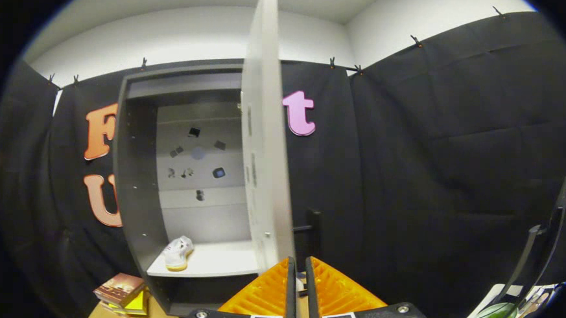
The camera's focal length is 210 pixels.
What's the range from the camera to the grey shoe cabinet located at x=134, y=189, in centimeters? 52.8
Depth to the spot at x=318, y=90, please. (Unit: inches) 46.8
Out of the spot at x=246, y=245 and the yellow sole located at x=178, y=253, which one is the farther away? spot at x=246, y=245
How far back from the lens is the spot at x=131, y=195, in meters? 0.505
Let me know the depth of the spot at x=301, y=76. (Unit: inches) 45.9
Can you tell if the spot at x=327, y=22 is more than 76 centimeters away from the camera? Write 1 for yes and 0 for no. 1
